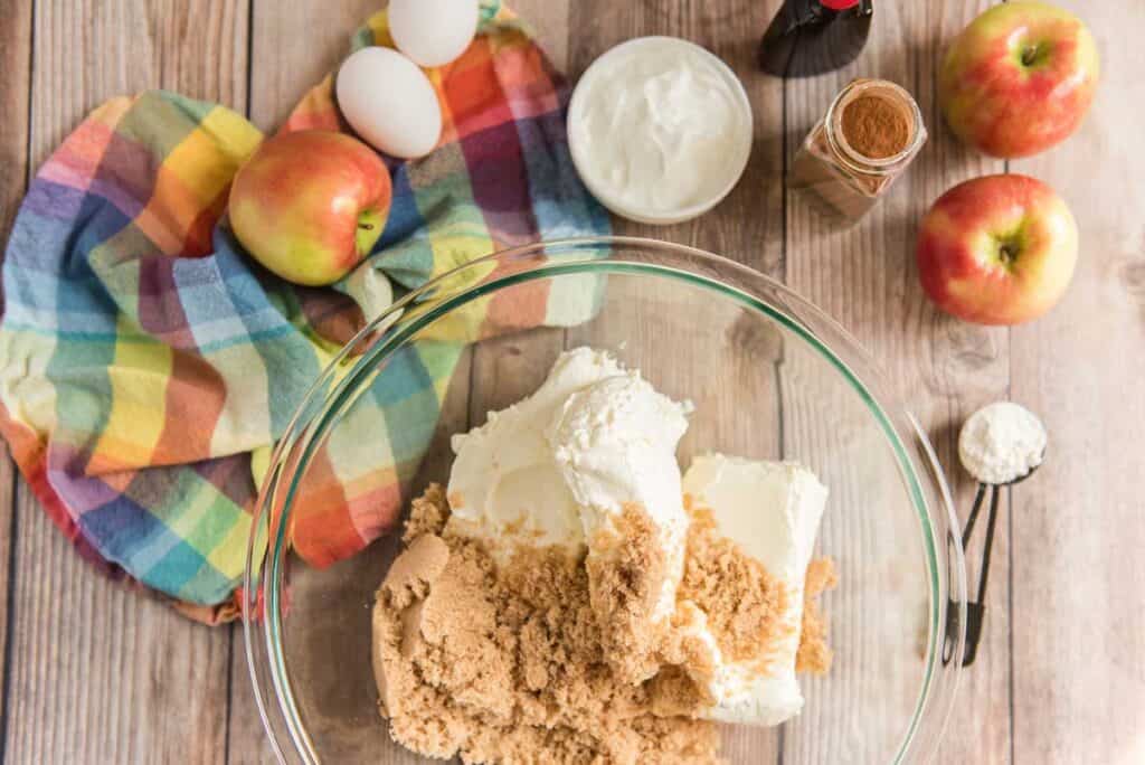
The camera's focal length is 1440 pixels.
the white ceramic bowl at (x=582, y=150) z distance from camera: 0.673 m
the spot at (x=511, y=132) observed depth: 0.686 m
point-to-point distance the white egg at (x=389, y=102)–the white ceramic bowl at (x=582, y=150): 0.092 m
camera depth of the spot at (x=974, y=56): 0.663 m
distance from camera to the cream cheese block at (x=782, y=551): 0.610 m
